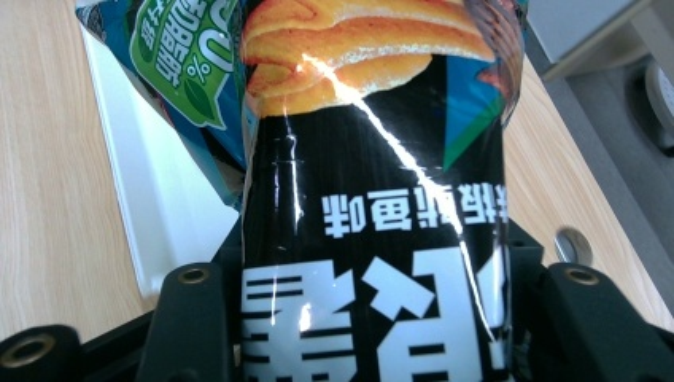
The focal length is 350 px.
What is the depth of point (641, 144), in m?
1.44
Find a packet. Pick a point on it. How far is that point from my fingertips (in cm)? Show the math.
Where the fingertips would meet: pixel (363, 211), depth ≈ 11.2 cm
Packet: pixel (382, 83), depth ≈ 6.4 cm
Forward = object depth − fingertip depth = 6.4 − 11.2 = -4.8 cm
Right of the fingertips ≈ 0.0 cm
Down from the fingertips ≈ -2.6 cm
Straight-line distance = √(forward² + right² + down²) = √((-4.8)² + 0.0² + (-2.6)²) = 5.5 cm
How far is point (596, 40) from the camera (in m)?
1.19
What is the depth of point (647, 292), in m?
0.37
